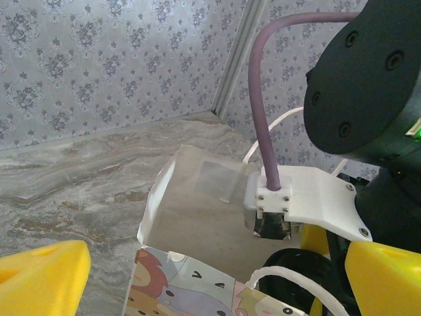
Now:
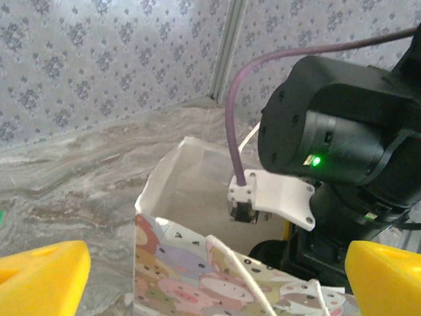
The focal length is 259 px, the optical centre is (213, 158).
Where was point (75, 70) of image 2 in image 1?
[80, 71]
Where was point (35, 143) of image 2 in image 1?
[26, 146]
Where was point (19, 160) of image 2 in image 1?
[7, 164]
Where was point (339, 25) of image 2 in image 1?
hidden
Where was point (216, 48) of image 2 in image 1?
[223, 63]
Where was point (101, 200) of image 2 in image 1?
[98, 214]
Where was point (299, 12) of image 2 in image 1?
[311, 34]
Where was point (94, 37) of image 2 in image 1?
[104, 38]
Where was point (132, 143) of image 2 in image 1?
[133, 153]
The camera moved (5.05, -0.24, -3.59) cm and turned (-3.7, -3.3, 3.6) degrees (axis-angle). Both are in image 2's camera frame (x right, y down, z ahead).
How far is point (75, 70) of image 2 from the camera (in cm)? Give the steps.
Match in image 1: (80, 71)
Lens distortion: small
With the camera's turn undone = (80, 71) rotated by (3.7, 3.3, -3.6) degrees = (90, 63)
Shift in x = 90 − 75 = 15 px
Pixels from centre = 90 − 213 = -123 px
Depth = (focal length × move right − pixels from centre × move ahead) / shift = (259 × 5.05 − (-123) × (-3.59)) / 15 = (1307.95 − 441.57) / 15 = 866.38 / 15 = 57.8 cm
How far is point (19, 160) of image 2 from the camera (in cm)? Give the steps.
Match in image 1: (7, 164)
Lens distortion: small
With the camera's turn undone = (7, 164) rotated by (3.7, 3.3, -3.6) degrees = (31, 159)
Shift in x = 31 − 19 = 12 px
Pixels from centre = 31 − 213 = -182 px
Depth = (focal length × move right − pixels from centre × move ahead) / shift = (259 × 5.05 − (-182) × (-3.59)) / 12 = (1307.95 − 653.38) / 12 = 654.57 / 12 = 54.5 cm
